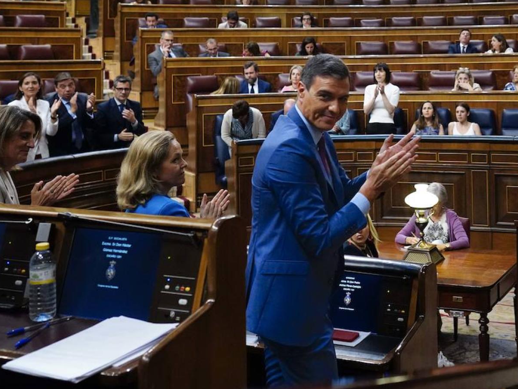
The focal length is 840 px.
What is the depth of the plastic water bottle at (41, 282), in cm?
192.6
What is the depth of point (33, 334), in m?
1.75
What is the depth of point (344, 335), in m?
2.61
